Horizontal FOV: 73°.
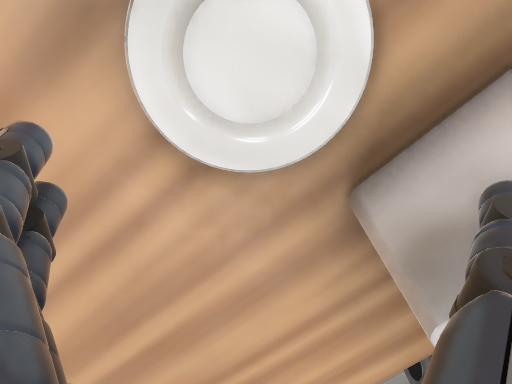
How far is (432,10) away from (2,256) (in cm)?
20.9

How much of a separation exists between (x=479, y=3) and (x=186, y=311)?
27.6 cm

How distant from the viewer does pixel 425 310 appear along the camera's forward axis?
0.145 m

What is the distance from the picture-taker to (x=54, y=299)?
25.7cm

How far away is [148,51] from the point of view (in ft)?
0.533

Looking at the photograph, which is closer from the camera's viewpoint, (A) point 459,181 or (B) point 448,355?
(B) point 448,355

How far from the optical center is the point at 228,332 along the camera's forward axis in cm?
29.5

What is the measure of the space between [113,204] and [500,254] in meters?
0.203

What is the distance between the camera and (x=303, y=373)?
1.106 ft

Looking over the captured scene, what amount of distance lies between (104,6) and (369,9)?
0.409 ft

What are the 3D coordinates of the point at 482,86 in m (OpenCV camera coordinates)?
(0.133, -0.062, 0.203)

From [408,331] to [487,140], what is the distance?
0.212 m

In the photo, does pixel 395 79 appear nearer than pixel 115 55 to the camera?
No

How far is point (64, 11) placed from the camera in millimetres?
164

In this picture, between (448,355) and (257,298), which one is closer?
(448,355)

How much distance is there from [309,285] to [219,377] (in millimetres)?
138

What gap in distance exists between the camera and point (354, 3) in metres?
0.160

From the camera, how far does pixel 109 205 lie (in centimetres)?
22.0

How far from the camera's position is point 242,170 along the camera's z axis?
19.8cm

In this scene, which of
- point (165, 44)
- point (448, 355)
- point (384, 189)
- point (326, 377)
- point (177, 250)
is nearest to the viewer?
point (448, 355)

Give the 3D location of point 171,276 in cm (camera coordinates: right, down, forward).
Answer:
(-6.3, 6.3, 25.6)

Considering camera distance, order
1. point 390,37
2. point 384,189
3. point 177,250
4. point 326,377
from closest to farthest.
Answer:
point 390,37, point 384,189, point 177,250, point 326,377

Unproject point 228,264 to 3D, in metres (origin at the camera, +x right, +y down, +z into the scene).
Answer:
(-0.020, 0.054, 0.255)
